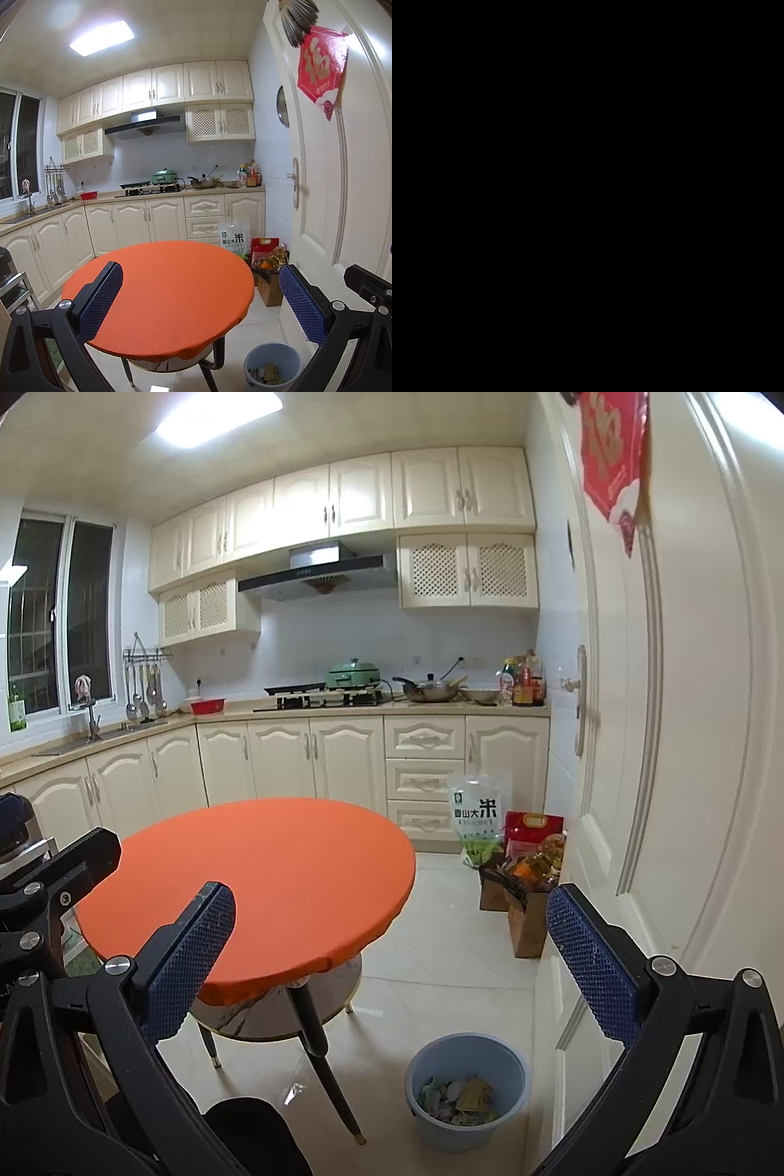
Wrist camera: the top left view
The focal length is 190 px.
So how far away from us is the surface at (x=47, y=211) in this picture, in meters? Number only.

1.425

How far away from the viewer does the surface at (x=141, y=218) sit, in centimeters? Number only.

224.2

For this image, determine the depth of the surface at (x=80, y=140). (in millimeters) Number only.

2418

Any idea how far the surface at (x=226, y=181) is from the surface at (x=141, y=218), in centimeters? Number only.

108.8

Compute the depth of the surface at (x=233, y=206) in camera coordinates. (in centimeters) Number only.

208.4

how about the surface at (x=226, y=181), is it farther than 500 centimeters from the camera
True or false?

False

